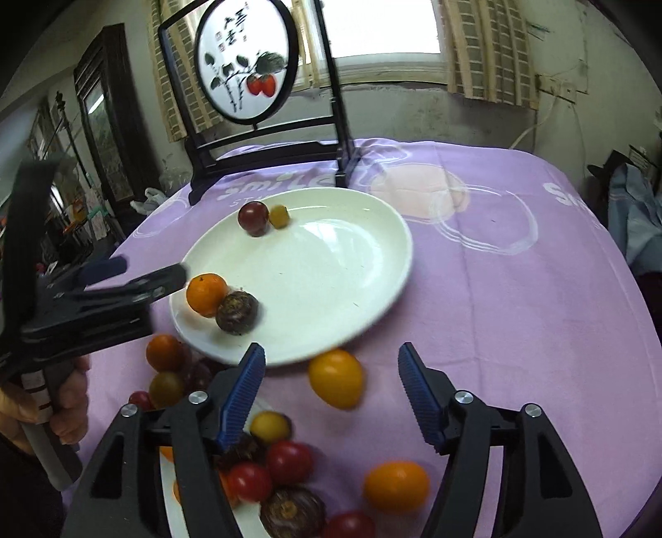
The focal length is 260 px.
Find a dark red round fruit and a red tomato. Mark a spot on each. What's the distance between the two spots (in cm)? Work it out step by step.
Dark red round fruit: at (253, 213), depth ≈ 30.1 cm
Red tomato: at (288, 458), depth ≈ 12.6 cm
Difference across the image ≈ 20.5 cm
Depth difference = 30.1 - 12.6 = 17.5 cm
Straight-line distance = √(difference across the image² + depth difference²) = √(20.5² + 17.5²) = 27.0 cm
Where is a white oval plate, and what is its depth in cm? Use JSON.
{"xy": [322, 277], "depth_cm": 25.2}
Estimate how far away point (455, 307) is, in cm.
20.4
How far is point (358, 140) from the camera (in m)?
0.521
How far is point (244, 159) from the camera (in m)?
0.473
